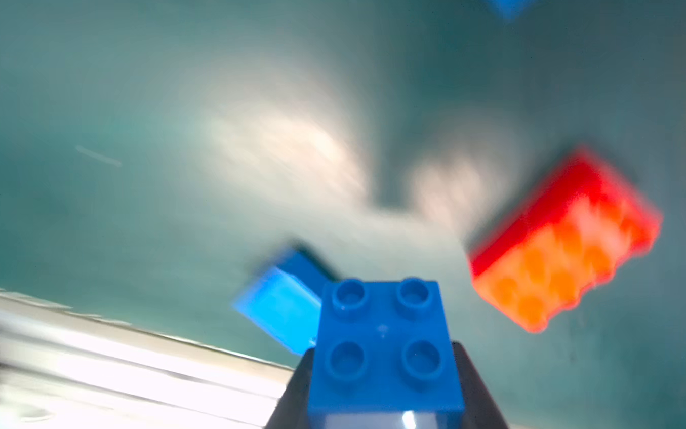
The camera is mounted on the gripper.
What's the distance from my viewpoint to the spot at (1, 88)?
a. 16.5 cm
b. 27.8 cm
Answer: a
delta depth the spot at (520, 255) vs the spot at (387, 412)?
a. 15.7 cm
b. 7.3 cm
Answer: b
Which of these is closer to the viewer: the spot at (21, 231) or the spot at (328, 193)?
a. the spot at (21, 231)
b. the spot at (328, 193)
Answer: b
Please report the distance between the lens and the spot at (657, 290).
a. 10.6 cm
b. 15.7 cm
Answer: b
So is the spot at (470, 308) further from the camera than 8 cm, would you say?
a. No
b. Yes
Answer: b
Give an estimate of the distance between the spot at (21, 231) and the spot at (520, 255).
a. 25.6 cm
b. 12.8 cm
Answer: a
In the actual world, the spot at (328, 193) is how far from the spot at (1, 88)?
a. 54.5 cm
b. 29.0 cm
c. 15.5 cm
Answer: c
